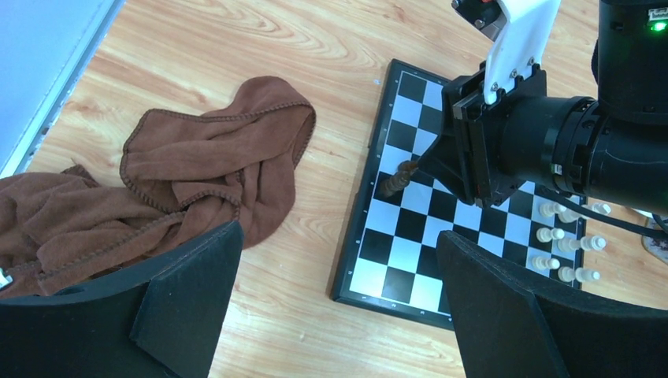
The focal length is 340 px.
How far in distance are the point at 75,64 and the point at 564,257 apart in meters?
0.585

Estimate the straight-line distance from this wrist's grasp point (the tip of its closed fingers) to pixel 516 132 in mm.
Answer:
143

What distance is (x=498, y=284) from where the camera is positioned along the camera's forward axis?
0.091 m

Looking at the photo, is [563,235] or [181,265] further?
[563,235]

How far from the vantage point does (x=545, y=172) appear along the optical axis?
0.206 m

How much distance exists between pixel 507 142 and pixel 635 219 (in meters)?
0.367

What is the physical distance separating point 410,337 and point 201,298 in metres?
0.295

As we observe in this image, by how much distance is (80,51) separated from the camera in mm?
360

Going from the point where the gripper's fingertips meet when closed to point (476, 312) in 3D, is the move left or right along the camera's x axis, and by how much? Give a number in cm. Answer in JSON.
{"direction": "right", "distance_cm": 4.3}

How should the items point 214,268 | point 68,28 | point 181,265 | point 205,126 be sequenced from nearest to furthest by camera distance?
point 181,265 < point 214,268 < point 205,126 < point 68,28

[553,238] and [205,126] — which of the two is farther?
[553,238]

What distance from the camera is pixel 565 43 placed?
1.580ft

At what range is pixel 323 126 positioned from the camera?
14.90 inches

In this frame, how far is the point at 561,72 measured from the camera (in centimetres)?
46.9

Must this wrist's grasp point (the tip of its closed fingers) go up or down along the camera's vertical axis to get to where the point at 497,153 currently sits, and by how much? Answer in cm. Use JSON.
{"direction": "up", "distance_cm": 4.5}

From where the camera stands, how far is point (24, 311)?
0.158 ft

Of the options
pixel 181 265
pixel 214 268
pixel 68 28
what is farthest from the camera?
pixel 68 28

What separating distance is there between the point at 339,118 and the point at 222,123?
130 millimetres

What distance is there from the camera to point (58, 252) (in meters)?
0.248

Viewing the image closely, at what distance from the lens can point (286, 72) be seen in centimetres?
38.2

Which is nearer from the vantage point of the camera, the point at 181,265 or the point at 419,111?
the point at 181,265

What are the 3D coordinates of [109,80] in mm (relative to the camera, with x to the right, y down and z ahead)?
(-233, -113, 340)

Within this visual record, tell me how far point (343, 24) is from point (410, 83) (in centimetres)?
11.1

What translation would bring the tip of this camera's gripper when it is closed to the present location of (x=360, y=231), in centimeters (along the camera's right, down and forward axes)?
(2.1, 2.2, 19.7)

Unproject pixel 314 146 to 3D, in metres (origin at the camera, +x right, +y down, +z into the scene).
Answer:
(-0.028, -0.050, 0.372)

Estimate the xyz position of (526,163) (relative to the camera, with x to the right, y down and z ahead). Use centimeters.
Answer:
(11.8, -1.8, 21.4)

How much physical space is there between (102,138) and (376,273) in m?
0.301
